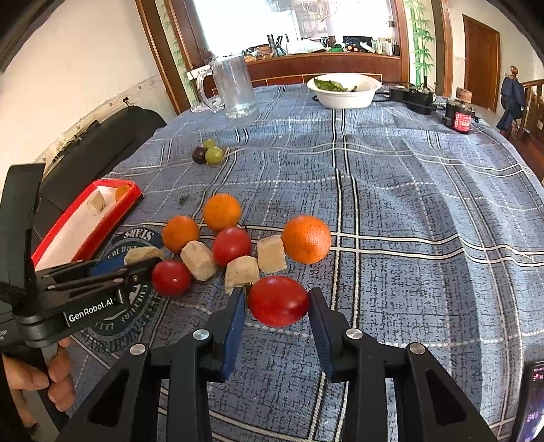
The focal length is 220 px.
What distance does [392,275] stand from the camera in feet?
0.457

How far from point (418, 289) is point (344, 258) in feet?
0.210

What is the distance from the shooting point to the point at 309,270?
6.29 inches

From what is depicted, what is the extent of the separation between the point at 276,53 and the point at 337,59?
35.2 cm

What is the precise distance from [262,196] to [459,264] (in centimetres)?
20.1

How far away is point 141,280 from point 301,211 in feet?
0.513

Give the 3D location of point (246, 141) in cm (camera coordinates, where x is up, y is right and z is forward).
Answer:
(13.0, -4.2, 33.9)

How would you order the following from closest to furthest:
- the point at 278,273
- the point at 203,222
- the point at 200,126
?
the point at 278,273
the point at 203,222
the point at 200,126

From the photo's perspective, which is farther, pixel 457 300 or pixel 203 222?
pixel 203 222

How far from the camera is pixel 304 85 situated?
56.3cm

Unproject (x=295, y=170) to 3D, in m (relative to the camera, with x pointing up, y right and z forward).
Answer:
(0.059, 0.027, 0.249)

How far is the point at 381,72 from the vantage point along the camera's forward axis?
0.790m

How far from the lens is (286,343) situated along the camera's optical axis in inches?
4.85

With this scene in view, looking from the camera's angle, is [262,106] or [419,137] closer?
[419,137]

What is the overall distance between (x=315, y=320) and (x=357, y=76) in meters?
0.501

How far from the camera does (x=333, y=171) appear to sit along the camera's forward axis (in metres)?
0.225

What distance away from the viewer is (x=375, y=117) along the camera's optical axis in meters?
0.305

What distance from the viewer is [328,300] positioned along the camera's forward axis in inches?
5.51

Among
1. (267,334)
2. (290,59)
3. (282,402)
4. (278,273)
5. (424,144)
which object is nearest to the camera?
(282,402)

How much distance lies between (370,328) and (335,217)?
4.08 inches

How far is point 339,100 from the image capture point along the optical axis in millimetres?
347

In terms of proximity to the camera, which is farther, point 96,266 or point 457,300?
point 96,266

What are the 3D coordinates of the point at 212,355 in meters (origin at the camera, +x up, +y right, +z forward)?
(-0.048, -0.022, 0.065)
